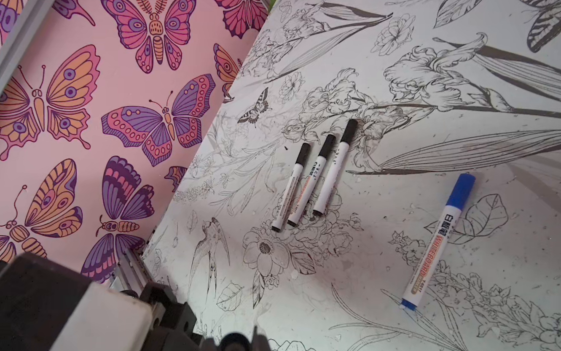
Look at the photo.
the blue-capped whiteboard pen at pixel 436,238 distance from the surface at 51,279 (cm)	31.5
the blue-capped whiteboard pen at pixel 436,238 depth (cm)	30.2
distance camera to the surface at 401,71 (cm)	42.7
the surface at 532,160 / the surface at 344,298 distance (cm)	21.3
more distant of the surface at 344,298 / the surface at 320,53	surface at 320,53
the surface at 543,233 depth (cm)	27.6
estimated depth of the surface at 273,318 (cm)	37.3
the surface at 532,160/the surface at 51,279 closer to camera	surface at 51,279
